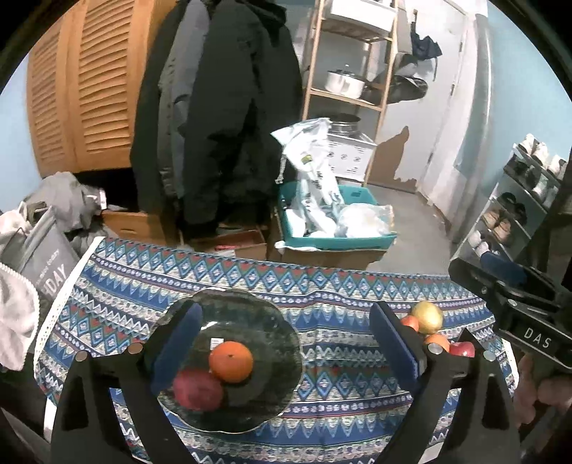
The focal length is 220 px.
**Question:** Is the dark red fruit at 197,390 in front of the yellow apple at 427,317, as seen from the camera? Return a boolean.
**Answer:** True

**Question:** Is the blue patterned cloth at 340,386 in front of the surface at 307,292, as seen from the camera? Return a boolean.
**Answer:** True

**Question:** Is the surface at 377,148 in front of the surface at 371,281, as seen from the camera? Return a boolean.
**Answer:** False

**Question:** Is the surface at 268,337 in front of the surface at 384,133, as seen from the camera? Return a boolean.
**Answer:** True

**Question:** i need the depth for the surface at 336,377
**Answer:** 29 centimeters.

